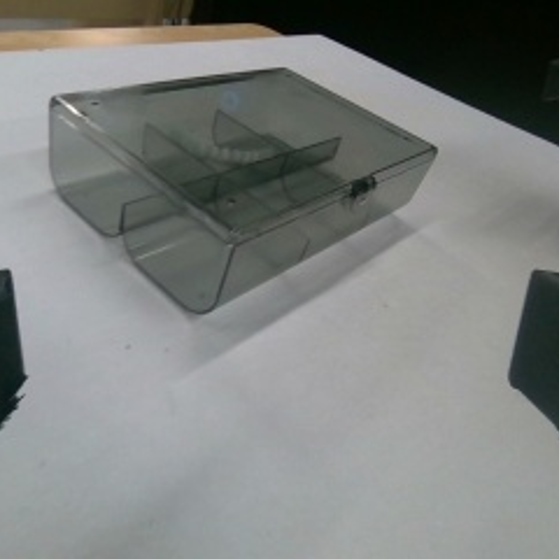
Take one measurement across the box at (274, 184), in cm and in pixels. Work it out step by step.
True size: about 20.1 cm
Opposite edges: (75, 210), (428, 165)
Size in the image = sqrt((428 - 75)^2 + (210 - 165)^2) = 356 px
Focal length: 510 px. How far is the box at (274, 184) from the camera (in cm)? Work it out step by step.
Depth = focal length * true size / size in the image = 510 * 20.1 / 356 = 28.8 cm
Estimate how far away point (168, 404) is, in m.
0.182
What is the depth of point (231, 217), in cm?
27.3
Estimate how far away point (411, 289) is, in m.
0.269
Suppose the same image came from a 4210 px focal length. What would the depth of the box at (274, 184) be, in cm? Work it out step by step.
Depth = focal length * true size / size in the image = 4210 * 20.1 / 356 = 237.7 cm
